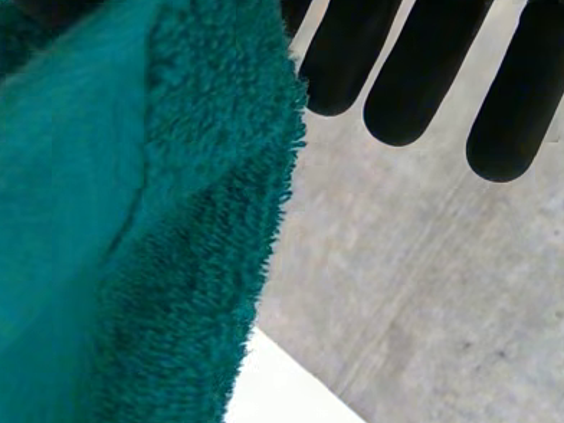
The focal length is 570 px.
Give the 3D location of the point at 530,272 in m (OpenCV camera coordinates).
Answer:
(0.282, 0.070, 0.632)

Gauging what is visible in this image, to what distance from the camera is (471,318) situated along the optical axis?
26.08 inches

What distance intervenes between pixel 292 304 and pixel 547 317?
32.3 centimetres

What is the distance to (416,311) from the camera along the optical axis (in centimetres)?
69.6

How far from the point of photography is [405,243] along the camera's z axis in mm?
708

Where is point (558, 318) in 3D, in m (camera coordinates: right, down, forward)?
(0.305, 0.118, 0.615)

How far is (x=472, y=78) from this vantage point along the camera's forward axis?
675mm

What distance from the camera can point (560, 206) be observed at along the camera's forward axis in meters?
0.619

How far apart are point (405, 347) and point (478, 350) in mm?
89

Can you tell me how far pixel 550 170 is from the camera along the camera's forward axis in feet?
2.055

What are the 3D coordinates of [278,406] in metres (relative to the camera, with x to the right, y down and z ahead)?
(-0.003, 0.209, 0.633)

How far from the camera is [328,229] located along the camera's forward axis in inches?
29.98

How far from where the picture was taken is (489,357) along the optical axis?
65.0cm

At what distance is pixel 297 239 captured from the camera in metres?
0.785
